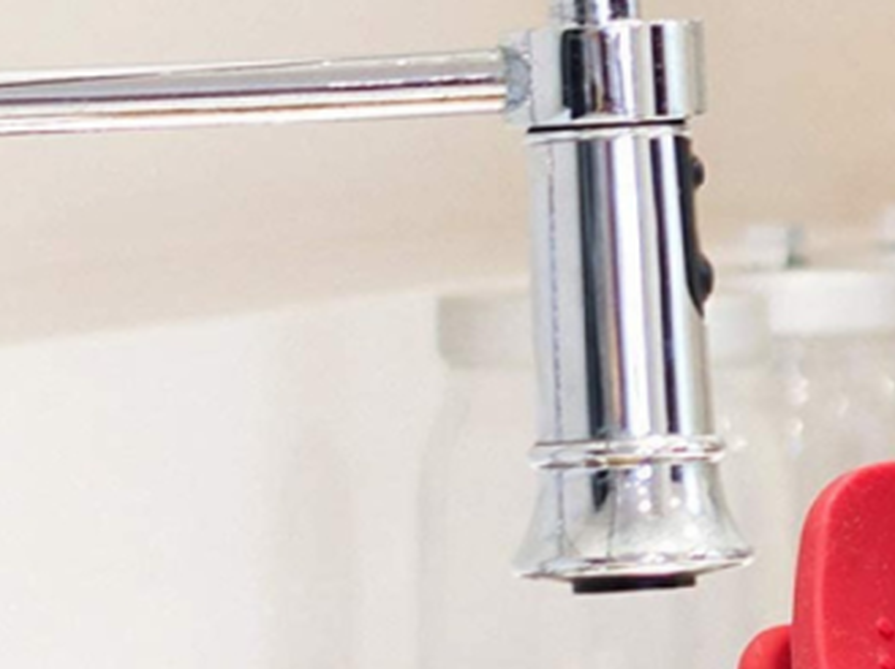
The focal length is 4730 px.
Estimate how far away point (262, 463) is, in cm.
122.9
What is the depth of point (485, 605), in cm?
123.0
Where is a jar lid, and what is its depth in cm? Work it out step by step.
Pixel: (512, 346)
Edges: (436, 327), (771, 327)
Apparent size = 771 - 436 = 335 px
Physical size: about 8.5 cm
Distance from the camera = focal length * physical size / apparent size = 4730 * 8.5 / 335 = 120.0 cm
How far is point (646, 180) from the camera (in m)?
0.86
